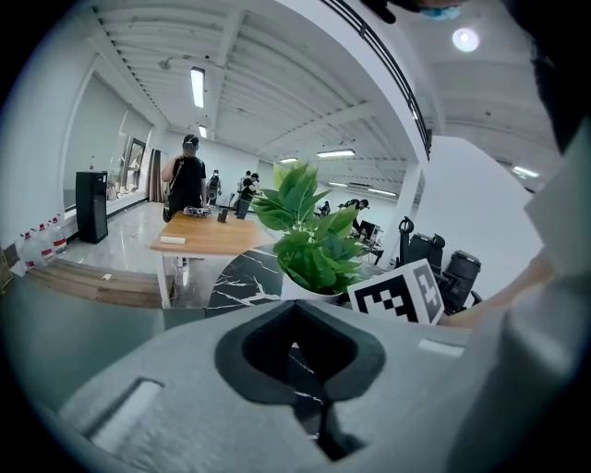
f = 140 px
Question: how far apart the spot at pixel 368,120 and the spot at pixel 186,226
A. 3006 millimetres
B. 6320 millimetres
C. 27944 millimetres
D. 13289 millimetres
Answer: A

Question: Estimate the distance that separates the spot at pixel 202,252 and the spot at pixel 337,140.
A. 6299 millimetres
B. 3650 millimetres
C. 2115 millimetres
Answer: B

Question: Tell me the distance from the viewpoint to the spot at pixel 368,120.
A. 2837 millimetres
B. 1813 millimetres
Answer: B

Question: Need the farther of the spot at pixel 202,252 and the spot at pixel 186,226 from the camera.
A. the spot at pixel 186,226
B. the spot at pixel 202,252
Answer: A

